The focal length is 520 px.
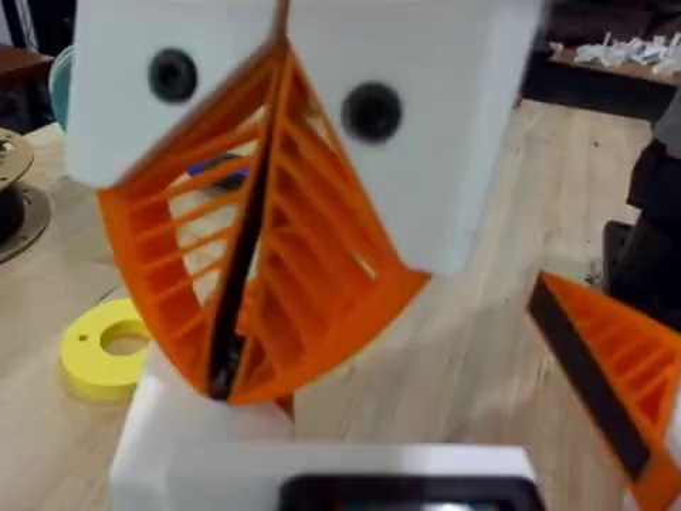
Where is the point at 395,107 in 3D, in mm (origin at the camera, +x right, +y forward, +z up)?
(11, 107, 30)

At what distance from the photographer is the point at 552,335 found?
0.649 feet

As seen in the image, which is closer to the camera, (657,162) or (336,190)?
(336,190)

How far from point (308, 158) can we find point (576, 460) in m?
0.306

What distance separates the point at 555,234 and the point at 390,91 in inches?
19.60

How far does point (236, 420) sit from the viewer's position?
0.493 feet

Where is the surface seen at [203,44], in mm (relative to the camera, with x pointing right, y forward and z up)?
(-30, 110, 46)

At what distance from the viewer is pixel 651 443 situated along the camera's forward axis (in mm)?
146

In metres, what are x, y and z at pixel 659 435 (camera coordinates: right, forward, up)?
(0.084, 0.145, -0.048)

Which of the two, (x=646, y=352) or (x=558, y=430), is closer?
(x=646, y=352)

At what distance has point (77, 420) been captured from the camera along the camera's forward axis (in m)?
0.316

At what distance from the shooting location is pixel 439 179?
0.109 m

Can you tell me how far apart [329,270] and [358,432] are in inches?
9.27

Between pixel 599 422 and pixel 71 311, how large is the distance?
1.210 feet

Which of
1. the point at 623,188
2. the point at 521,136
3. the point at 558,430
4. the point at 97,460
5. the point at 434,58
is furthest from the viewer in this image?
the point at 521,136

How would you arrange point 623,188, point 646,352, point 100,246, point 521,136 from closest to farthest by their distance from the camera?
point 646,352 → point 100,246 → point 623,188 → point 521,136

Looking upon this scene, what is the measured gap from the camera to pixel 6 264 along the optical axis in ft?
1.418

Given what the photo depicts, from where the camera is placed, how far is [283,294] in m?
0.132

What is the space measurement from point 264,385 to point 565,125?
0.804m

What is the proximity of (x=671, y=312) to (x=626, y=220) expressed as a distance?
0.601ft

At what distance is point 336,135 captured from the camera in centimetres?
11.1

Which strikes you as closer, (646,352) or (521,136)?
(646,352)

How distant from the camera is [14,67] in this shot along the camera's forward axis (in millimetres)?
1179
